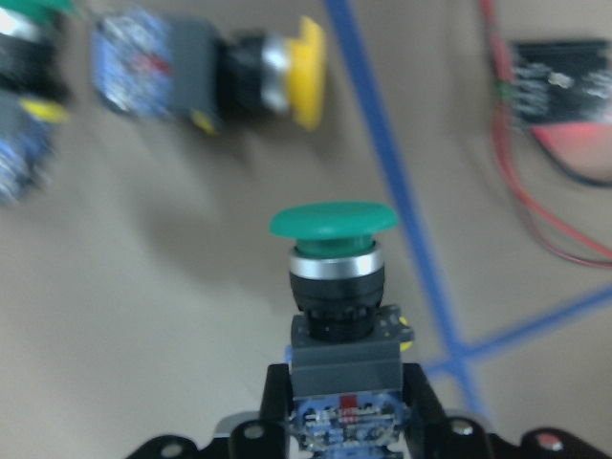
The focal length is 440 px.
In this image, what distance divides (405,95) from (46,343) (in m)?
0.244

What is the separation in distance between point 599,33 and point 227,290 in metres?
0.251

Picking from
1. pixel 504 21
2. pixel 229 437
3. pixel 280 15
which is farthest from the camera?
pixel 504 21

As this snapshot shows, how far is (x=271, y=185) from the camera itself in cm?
24.0

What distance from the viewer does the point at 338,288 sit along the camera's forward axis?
13.2cm

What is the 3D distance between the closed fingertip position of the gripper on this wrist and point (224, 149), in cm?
13.4

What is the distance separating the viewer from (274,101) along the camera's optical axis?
205 mm

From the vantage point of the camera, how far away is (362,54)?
0.228 m

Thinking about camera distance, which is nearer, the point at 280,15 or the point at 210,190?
the point at 280,15

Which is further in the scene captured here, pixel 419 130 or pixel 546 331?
pixel 546 331

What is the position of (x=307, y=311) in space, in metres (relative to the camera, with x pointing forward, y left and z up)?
(0.139, 0.000, -0.025)

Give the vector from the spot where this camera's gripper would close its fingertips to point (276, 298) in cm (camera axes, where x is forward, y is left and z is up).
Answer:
(10.3, 3.1, 1.7)

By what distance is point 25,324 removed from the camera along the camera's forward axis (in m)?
0.246

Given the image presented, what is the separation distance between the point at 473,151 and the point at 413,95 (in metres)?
0.048

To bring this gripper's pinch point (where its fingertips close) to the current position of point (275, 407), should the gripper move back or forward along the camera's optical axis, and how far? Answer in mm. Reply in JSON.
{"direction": "back", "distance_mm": 33}

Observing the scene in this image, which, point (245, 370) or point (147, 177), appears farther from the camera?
point (245, 370)

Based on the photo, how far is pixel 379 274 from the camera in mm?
137

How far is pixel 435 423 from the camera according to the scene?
116 mm

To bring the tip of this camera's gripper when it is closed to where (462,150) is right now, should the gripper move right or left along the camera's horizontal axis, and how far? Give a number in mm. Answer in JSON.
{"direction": "right", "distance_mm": 74}

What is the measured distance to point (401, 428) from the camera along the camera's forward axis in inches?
5.40

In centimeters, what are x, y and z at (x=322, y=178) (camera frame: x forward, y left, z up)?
(24.3, -0.8, 2.9)

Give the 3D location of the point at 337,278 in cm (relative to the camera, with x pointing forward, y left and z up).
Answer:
(13.2, -0.8, -1.4)

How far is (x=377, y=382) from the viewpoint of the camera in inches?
5.33

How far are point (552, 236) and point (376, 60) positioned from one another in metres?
0.149

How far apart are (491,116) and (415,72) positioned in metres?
0.050

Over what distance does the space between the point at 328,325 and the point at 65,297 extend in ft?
0.583

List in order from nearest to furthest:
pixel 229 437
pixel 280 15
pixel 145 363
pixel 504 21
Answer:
1. pixel 229 437
2. pixel 280 15
3. pixel 504 21
4. pixel 145 363
